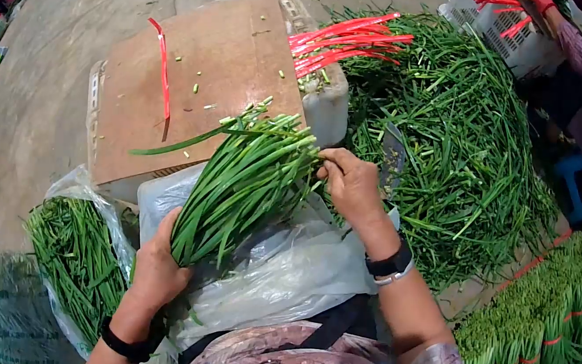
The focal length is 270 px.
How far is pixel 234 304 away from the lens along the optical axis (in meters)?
0.34

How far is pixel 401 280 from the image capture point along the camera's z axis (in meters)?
0.30

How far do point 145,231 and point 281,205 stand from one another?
0.710 ft

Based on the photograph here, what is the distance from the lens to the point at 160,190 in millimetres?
384

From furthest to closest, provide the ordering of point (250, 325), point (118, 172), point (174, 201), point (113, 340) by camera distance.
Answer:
point (118, 172) > point (174, 201) > point (250, 325) > point (113, 340)

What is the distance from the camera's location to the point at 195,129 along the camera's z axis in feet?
1.51

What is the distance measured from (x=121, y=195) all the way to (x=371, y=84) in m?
0.69

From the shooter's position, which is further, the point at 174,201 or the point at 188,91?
the point at 188,91

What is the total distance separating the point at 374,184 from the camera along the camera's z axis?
1.075ft

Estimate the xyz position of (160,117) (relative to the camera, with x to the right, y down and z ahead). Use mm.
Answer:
(-247, -127, 466)

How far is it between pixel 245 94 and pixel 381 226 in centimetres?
32.2

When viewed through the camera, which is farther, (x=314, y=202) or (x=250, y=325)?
(x=314, y=202)

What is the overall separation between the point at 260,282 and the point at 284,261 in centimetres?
4.5

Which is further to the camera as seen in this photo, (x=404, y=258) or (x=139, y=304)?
(x=404, y=258)

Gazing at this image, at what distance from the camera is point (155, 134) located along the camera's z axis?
461 mm

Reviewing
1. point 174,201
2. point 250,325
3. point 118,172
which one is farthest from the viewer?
point 118,172

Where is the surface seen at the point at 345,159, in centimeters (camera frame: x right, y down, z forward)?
(6.8, -2.8, 33.0)

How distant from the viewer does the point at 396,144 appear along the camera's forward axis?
618mm

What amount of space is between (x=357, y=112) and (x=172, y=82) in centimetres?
44.5

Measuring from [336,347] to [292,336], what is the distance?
0.207 feet

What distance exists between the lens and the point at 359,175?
31.5cm

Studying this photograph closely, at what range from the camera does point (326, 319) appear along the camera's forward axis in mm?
338

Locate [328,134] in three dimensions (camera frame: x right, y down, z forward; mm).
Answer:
(86, -108, 609)
